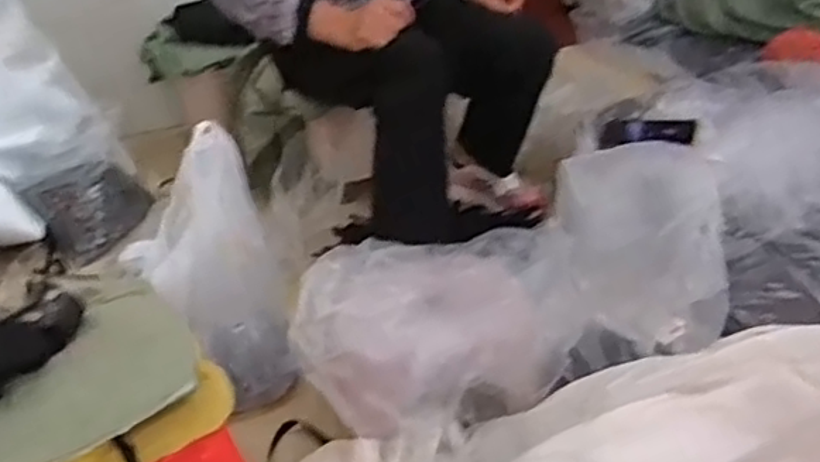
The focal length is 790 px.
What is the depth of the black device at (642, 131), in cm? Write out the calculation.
Opposite edges: (598, 134), (697, 130)
Physical size ≈ 18.2 cm
Apparent size = sqrt((697 - 598)^2 + (134 - 130)^2) = 99 px
Distance = focal length * physical size / apparent size = 790 * 18.2 / 99 = 145.2 cm
